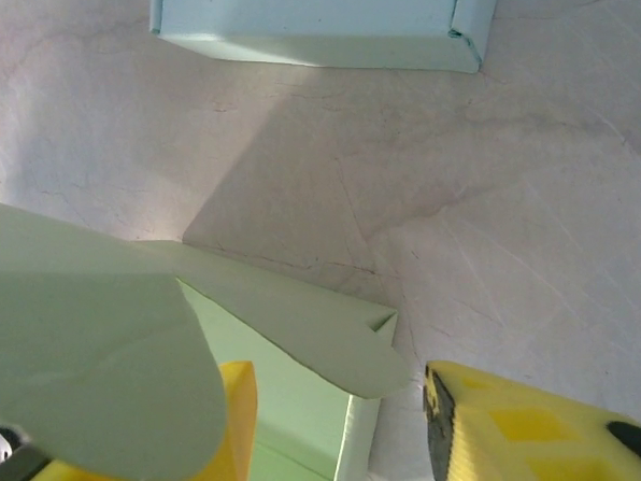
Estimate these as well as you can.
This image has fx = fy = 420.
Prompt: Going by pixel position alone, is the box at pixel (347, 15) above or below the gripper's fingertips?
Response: above

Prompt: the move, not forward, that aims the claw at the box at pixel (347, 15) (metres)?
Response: 0.004 right; 0.073 up

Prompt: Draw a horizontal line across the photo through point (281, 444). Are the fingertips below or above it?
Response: above

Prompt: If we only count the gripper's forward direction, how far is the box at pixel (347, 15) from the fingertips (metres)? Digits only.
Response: 0.106

